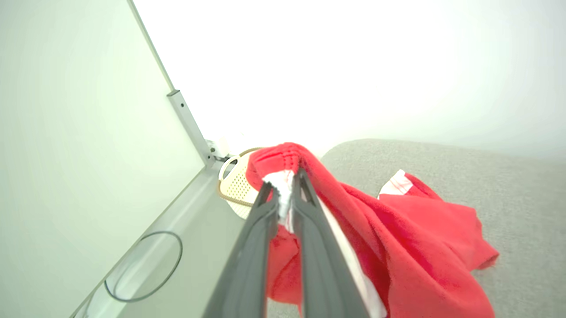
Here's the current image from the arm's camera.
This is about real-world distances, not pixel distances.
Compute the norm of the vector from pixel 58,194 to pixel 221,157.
Between pixel 58,194 and pixel 221,157, the distance is 45.5 cm.
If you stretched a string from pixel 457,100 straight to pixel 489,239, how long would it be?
A string stretched from pixel 457,100 to pixel 489,239 would measure 27.7 cm.
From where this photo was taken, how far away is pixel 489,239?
The distance from the camera to pixel 489,239 is 18.3 cm.
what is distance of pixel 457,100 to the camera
Seen from the camera, pixel 457,100 lies at a depth of 36.5 cm.
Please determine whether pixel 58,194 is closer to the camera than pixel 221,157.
Yes
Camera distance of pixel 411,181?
Pixel 411,181 sits 22.7 cm from the camera.
